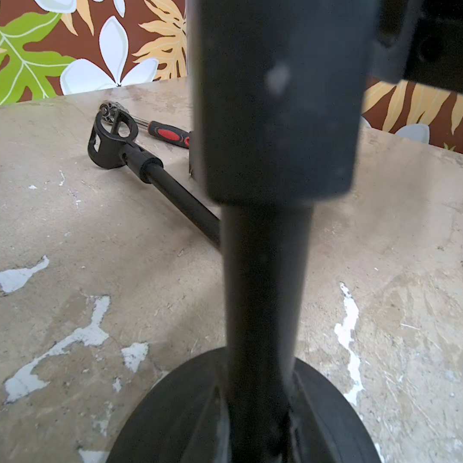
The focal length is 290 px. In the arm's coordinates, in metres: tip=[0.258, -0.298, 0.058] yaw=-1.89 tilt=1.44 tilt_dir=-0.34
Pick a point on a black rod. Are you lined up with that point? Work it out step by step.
Black rod: pixel (162, 181)
Going straight down, the gripper lands at: (247, 458)
Gap right in the picture ~ -0.081 m
Gap up in the picture ~ 0.175 m
Picture right, in the arm's axes = (cos(yaw), sin(yaw)) = (cos(-1.89), sin(-1.89)) = (-0.314, -0.949)
Picture up, in the arm's axes = (-sin(yaw), cos(yaw)) = (0.949, -0.314)
Move = gap right * picture right + gap up * picture up = -0.081 * (-0.314, -0.949) + 0.175 * (0.949, -0.314) = (0.192, 0.022) m
New position = tip + move = (0.258, -0.298) + (0.192, 0.022) = (0.450, -0.276) m
Distance to move = sqrt(0.192**2 + 0.022**2) = 0.193 m
Lined up (within 0.02 m)? 0.193 >= 0.02, so no
